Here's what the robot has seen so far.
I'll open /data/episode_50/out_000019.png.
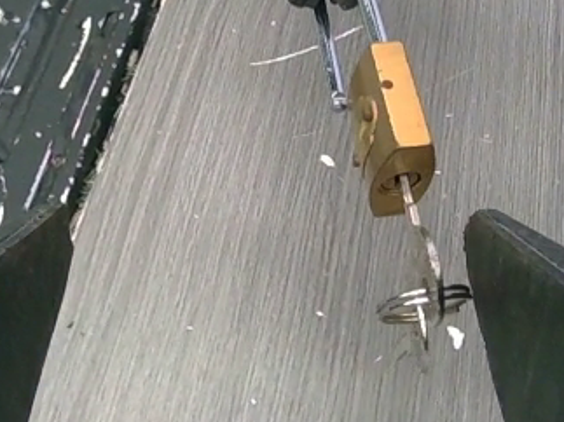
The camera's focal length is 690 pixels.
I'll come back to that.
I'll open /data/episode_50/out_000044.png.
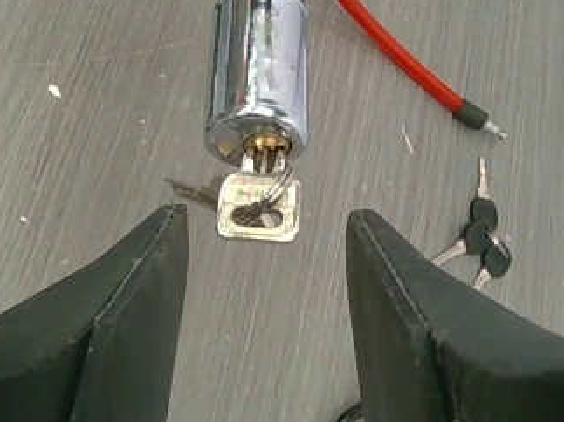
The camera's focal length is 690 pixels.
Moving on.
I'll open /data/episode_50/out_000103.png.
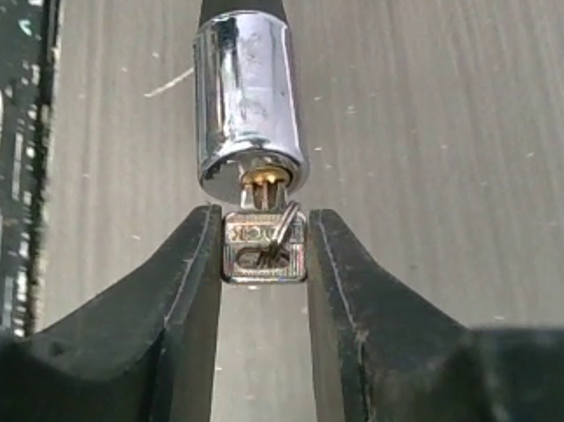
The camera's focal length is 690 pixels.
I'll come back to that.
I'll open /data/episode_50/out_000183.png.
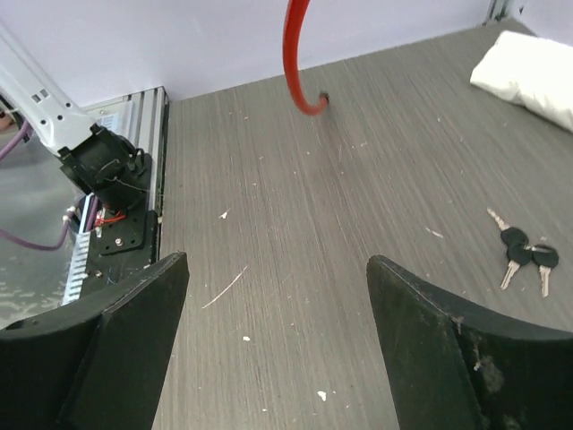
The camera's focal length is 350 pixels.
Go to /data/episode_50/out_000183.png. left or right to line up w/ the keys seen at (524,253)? right
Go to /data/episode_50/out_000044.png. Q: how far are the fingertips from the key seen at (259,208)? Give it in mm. about 3 millimeters
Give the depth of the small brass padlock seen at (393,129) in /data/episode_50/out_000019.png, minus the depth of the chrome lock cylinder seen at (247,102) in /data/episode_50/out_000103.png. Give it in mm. -20 millimeters
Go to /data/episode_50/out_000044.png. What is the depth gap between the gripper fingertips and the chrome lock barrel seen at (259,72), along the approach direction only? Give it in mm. about 31 millimeters
